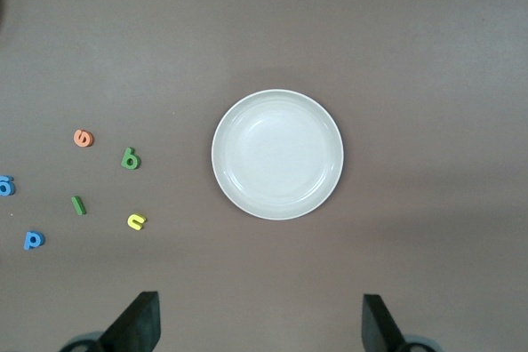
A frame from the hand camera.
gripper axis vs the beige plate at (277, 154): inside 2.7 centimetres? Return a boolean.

False

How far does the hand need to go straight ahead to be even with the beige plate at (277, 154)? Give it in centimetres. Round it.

38 centimetres

